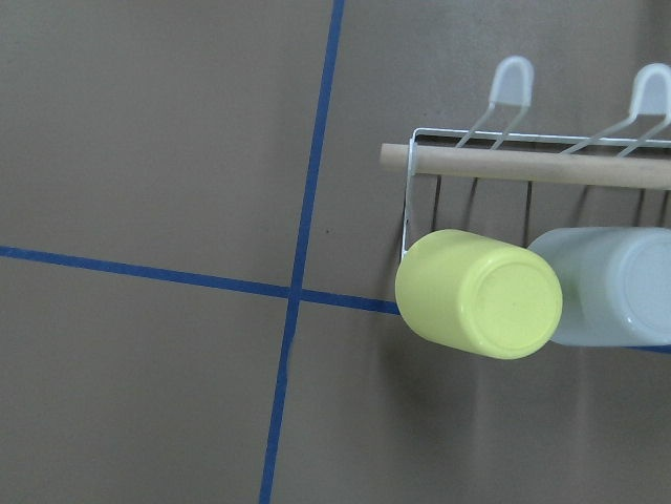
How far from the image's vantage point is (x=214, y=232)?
1.422ft

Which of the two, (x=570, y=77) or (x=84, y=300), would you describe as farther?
(x=84, y=300)

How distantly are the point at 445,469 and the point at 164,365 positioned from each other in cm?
25.6

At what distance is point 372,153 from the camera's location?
0.417 meters

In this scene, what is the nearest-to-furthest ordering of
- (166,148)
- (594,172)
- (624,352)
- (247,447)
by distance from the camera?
(594,172), (624,352), (247,447), (166,148)

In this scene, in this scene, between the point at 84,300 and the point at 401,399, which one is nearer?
the point at 401,399

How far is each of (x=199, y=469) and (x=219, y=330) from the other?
4.79 inches

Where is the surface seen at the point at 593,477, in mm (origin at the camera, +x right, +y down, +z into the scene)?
(199, 175, 374)

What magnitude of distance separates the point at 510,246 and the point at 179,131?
1.061 ft

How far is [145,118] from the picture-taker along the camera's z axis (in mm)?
451

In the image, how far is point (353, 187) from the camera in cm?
41.7

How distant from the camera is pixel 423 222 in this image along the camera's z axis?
404mm

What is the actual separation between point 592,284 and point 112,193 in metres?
0.402

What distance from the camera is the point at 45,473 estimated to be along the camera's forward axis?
0.443m

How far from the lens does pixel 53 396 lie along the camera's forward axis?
44.7cm

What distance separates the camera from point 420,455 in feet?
1.294

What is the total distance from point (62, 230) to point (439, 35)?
1.268ft

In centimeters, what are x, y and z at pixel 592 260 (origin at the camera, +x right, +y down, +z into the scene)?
(13.0, 0.5, 24.6)

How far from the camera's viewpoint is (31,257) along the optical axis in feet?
1.508

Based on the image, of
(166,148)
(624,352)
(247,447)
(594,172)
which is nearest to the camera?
(594,172)

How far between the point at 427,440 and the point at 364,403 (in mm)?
58

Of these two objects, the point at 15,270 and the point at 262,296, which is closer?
the point at 262,296

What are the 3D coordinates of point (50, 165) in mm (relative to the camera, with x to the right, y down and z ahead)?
(-273, -81, 463)
